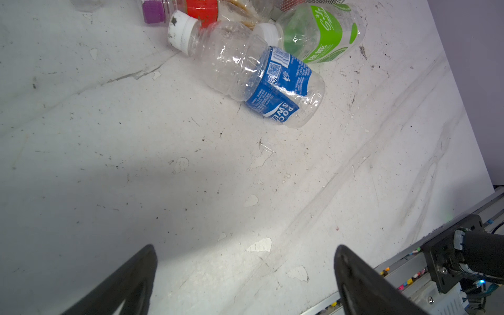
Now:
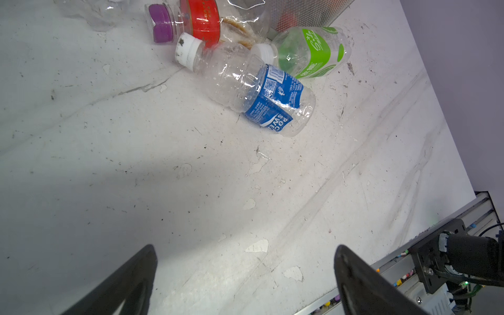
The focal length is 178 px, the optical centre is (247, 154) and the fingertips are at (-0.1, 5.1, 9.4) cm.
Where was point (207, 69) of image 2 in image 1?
[204, 52]
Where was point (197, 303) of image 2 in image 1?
[195, 305]
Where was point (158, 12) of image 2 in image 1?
out of view
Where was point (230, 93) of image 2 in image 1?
[230, 80]
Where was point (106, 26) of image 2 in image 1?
[92, 6]
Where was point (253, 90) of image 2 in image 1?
[255, 75]
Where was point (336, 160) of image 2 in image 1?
[345, 152]
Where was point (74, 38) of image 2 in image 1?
[56, 20]
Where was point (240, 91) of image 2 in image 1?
[240, 76]
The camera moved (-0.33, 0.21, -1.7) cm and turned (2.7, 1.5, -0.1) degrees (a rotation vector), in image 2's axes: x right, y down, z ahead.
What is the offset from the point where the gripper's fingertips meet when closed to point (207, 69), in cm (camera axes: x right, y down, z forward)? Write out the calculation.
Match in image 1: (204, 52)
Lens distortion: small
Corrected for the turn = (204, 52) rotated by (-2.7, -1.5, 0.1) degrees = (200, 62)
Parallax in x = 200 - 207 = -7 px, too small to triangulate
Depth by eye ≈ 18.7 cm
Right of the camera ≈ -4.2 cm
Down from the camera ≈ -8.4 cm
Offset = (right, down, depth) - fingertips = (-4.2, -8.4, 18.7) - (-0.1, 5.1, 9.4) = (-4.1, -13.5, 9.3) cm
Is that point where the fingertips would close? no
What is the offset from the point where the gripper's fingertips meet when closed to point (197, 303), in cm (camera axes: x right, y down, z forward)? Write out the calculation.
Match in image 1: (195, 305)
Lens distortion: small
Corrected for the turn = (195, 305) rotated by (-2.7, -1.5, 0.1) degrees = (187, 321)
Parallax in y = 321 - 303 = 18 px
Pixels from centre = 321 - 154 = 167 px
Depth = (focal length · move down - pixels from centre · move ahead) / parallax = (178 · 0.21 - 167 · (-1.7)) / 18 = (37.38 - (-283.9)) / 18 = 321.28 / 18 = 17.8 cm
Right of the camera ≈ -5.0 cm
Down from the camera ≈ 13.9 cm
Offset = (right, down, depth) - fingertips = (-5.0, 13.9, 17.8) - (-0.1, 5.1, 9.4) = (-4.9, 8.8, 8.4) cm
Is that point where the fingertips would close? no
